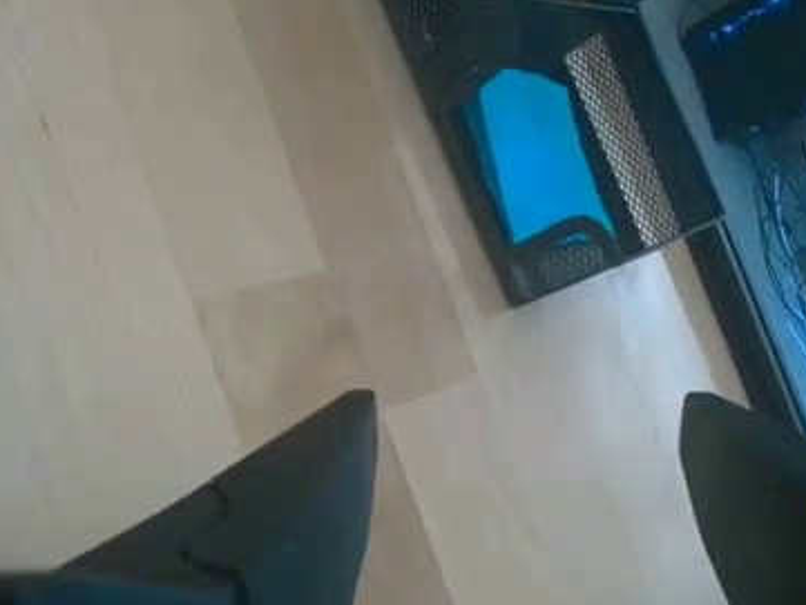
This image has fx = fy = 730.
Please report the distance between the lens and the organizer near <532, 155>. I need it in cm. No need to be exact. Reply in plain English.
The camera is 31 centimetres from the organizer near <532, 155>.
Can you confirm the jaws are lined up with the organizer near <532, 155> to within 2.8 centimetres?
Yes
